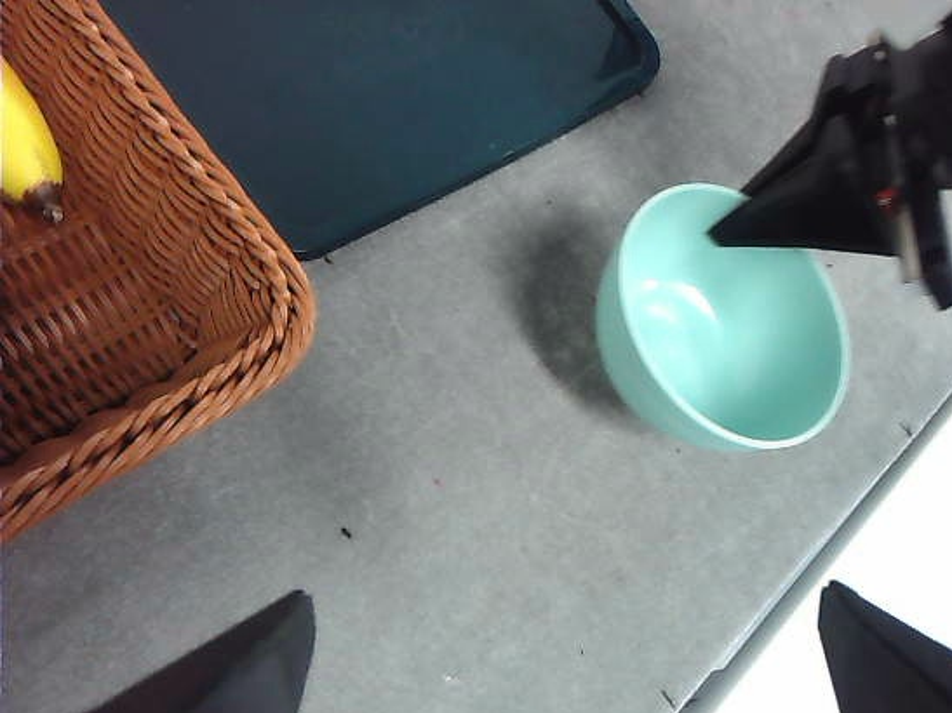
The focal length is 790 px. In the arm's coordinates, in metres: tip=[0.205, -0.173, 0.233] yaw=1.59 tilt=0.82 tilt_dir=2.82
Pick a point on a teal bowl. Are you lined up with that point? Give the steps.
Teal bowl: at (724, 348)
Going straight down, the gripper lands at: (390, 699)
Gap right in the picture: about 0.148 m
Gap up in the picture: about 0.166 m
Picture right, in the arm's axes = (cos(yaw), sin(yaw)) = (cos(1.59), sin(1.59)) = (-0.019, 1.000)
Picture up, in the arm's axes = (-sin(yaw), cos(yaw)) = (-1.000, -0.019)
Move = gap right * picture right + gap up * picture up = 0.148 * (-0.019, 1.000) + 0.166 * (-1.000, -0.019) = (-0.169, 0.145) m
Target = tip + move = (0.205, -0.173) + (-0.169, 0.145) = (0.036, -0.028) m
Length of the move = sqrt((-0.169)^2 + 0.145^2) = 0.223 m
Lined up (within 0.02 m)? 0.223 >= 0.02, so no
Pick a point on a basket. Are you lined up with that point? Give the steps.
Basket: at (157, 308)
Going straight down, the gripper lands at: (390, 699)
Gap right in the picture: about -0.104 m
Gap up in the picture: about 0.141 m
Picture right, in the arm's axes = (cos(yaw), sin(yaw)) = (cos(1.59), sin(1.59)) = (-0.019, 1.000)
Picture up, in the arm's axes = (-sin(yaw), cos(yaw)) = (-1.000, -0.019)
Move = gap right * picture right + gap up * picture up = -0.104 * (-0.019, 1.000) + 0.141 * (-1.000, -0.019) = (-0.139, -0.107) m
Target = tip + move = (0.205, -0.173) + (-0.139, -0.107) = (0.066, -0.280) m
Length of the move = sqrt((-0.139)^2 + (-0.107)^2) = 0.175 m
Lined up (within 0.02 m)? 0.175 >= 0.02, so no
